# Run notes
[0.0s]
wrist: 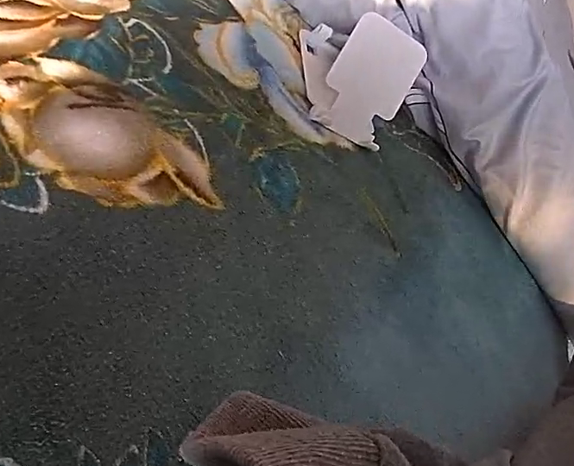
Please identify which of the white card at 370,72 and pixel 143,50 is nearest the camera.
Pixel 143,50.

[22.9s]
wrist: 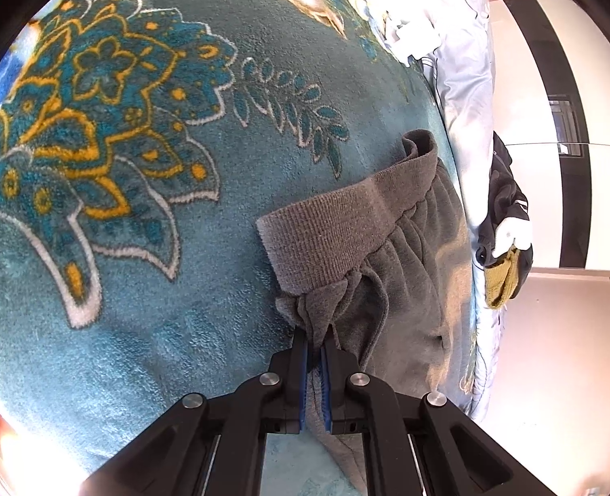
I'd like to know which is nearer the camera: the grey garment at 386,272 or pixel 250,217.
Pixel 250,217.

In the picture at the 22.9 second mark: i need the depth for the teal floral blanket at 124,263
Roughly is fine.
0.07 m.

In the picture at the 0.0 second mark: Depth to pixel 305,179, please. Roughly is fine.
0.33 m.

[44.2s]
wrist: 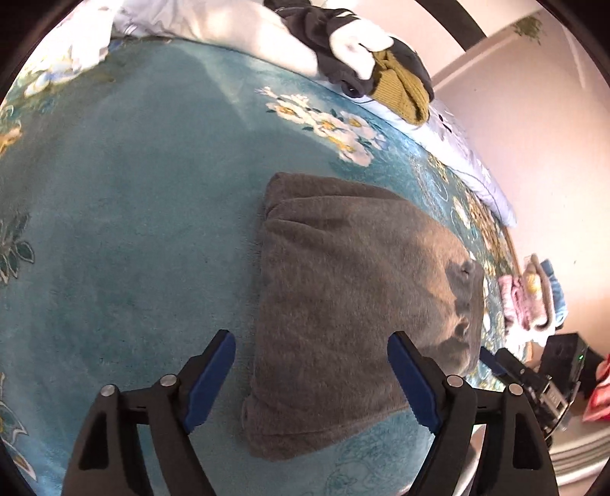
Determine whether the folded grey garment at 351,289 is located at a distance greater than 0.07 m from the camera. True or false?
True.

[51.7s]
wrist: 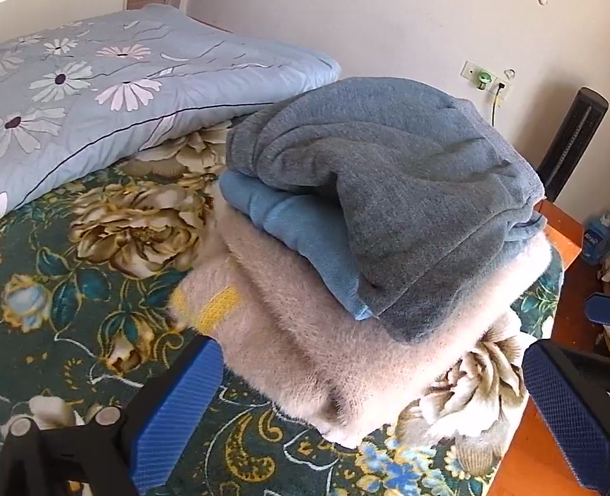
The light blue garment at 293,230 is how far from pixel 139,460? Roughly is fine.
0.17 m.

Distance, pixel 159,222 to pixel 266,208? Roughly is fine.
0.27 m.

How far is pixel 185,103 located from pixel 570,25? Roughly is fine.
1.62 m.

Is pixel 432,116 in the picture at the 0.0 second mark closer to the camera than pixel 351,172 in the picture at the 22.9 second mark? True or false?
False.

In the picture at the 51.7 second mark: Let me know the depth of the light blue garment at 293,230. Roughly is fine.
0.22 m.

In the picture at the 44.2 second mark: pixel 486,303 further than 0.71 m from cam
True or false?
False.

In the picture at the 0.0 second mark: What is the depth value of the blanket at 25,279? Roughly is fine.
0.18 m.

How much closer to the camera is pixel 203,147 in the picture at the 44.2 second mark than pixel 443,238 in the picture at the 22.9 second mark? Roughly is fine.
0.10 m.

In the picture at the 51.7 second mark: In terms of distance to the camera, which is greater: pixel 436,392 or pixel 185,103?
Pixel 185,103.

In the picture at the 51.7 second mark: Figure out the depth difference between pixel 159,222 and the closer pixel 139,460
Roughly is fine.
0.37 m.

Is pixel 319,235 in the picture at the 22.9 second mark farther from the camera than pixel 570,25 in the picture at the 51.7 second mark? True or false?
False.

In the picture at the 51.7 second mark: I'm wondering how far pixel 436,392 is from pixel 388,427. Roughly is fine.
0.07 m.

